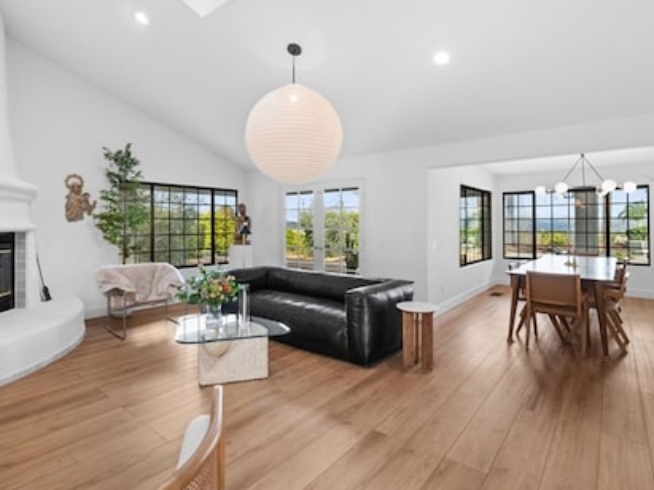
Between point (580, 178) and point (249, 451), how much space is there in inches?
294

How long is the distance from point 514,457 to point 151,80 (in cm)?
512

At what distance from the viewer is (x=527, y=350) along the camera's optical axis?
3928 millimetres

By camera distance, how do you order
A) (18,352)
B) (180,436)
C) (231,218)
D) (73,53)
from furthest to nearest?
(231,218), (73,53), (18,352), (180,436)

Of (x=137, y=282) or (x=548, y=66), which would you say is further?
(x=137, y=282)

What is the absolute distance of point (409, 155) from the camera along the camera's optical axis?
5.02m

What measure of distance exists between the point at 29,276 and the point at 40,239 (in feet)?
2.48

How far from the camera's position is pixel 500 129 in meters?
4.19

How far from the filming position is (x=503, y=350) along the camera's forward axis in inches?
155

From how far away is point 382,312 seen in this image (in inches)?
139

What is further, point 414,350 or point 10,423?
point 414,350

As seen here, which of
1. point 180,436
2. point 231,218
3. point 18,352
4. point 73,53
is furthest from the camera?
point 231,218

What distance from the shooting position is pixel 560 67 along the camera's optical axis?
319 centimetres

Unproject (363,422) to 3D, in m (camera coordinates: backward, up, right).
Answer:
(-2.48, -1.14, 0.22)

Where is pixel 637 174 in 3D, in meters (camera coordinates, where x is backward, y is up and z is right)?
(-6.51, 1.26, 5.26)

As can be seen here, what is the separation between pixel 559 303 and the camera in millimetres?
3859

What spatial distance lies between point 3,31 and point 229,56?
8.62 ft

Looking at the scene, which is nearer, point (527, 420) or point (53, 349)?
point (527, 420)

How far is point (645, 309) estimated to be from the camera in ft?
19.1

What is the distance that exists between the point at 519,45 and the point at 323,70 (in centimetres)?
177

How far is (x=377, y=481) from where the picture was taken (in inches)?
76.6

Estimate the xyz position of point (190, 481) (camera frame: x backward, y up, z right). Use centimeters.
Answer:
(-82, -52, -31)

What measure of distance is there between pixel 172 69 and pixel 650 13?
4.37 m
